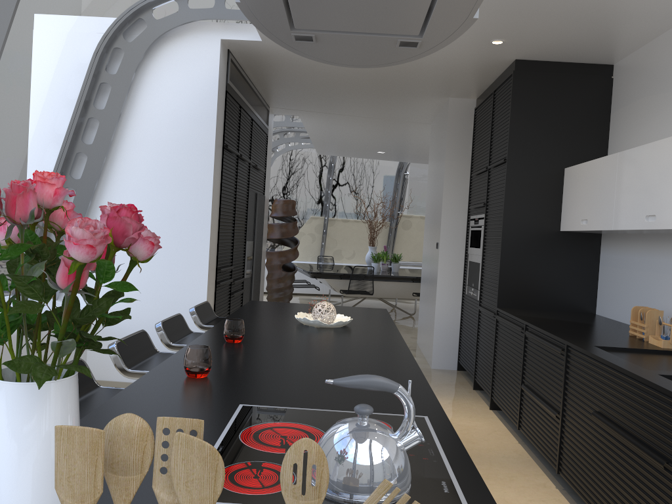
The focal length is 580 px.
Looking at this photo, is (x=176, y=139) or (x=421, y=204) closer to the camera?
(x=176, y=139)

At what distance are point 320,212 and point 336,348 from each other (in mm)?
10280

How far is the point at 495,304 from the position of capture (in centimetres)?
488

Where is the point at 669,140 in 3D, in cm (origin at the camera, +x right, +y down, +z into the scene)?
(185, -62, 324)

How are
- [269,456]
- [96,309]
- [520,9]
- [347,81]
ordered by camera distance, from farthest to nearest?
[347,81] > [520,9] > [269,456] > [96,309]

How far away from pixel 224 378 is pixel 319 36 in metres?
1.17

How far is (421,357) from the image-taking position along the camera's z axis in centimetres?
684

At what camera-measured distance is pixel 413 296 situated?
9.98 m

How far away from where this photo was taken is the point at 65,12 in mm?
4003

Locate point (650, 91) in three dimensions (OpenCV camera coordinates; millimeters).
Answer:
(2239, -1144, 4150)

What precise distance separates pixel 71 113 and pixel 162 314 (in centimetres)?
173

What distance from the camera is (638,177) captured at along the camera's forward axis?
3.55m

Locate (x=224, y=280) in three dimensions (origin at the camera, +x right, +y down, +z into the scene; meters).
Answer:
(-1.03, 0.26, 5.35)

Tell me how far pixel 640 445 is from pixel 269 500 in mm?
1943

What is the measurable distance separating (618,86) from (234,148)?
331 centimetres

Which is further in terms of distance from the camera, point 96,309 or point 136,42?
point 136,42

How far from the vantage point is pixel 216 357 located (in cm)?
235

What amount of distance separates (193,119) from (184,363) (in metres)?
3.15

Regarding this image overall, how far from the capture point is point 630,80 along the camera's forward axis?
446cm

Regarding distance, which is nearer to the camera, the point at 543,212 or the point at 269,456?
the point at 269,456

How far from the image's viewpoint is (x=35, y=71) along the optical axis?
3934 millimetres

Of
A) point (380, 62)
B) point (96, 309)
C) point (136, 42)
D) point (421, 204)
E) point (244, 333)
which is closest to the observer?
point (96, 309)

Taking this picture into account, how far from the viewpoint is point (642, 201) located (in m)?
3.48
